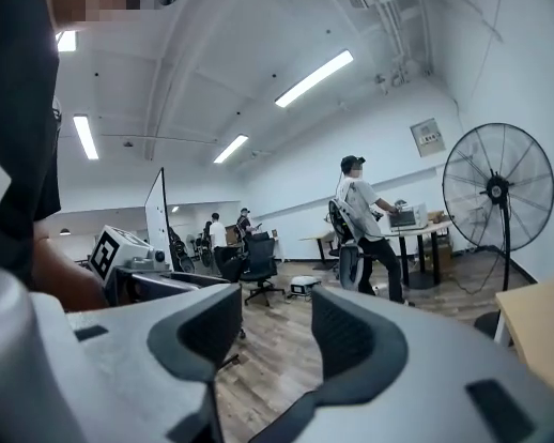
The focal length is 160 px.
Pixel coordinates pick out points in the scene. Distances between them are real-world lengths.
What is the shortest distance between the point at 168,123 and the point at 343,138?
11.335 ft

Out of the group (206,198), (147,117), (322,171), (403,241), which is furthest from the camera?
(206,198)

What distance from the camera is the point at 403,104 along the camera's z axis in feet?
6.524

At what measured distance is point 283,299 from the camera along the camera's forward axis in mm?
2398

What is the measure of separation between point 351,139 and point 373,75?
50.01 inches

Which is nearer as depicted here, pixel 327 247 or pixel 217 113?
pixel 217 113

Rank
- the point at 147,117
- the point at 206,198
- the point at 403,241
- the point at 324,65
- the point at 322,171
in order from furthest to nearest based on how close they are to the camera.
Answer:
the point at 206,198 > the point at 322,171 > the point at 147,117 > the point at 403,241 > the point at 324,65

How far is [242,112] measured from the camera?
2.789 m

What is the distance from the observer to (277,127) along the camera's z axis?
3381 mm

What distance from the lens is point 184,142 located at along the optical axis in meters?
3.301

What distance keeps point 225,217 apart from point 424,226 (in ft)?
15.461

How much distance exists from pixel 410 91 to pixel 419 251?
2746 millimetres

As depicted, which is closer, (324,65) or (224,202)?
(324,65)

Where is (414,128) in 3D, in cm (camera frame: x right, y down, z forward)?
(235.9, -153.5, 199.6)

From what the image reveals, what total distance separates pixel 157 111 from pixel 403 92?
4480mm

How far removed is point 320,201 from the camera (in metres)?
3.613

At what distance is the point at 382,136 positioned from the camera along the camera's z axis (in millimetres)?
2390

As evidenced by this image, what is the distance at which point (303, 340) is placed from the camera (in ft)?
4.553

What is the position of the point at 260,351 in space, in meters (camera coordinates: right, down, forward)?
(-0.157, 1.252, 1.337)

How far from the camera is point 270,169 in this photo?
14.255 ft

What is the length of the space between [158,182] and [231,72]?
2.087 meters

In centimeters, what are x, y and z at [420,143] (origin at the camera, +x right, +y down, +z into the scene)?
(242.8, -125.7, 199.2)

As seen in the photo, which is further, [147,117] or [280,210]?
[280,210]
